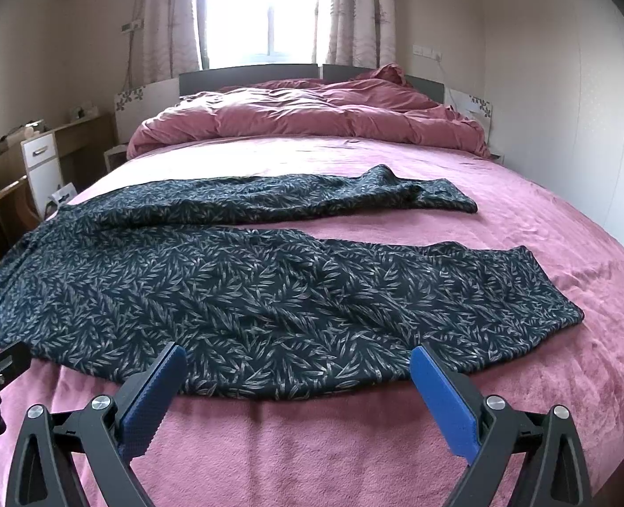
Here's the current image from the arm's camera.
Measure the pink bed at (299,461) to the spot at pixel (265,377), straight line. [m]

About 0.064 m.

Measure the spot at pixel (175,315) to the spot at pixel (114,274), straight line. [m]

About 0.113 m.

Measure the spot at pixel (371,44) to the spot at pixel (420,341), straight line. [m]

About 2.025 m.

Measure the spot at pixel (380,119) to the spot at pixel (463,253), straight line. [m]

About 0.960 m.

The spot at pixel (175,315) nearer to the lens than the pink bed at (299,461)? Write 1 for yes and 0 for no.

0

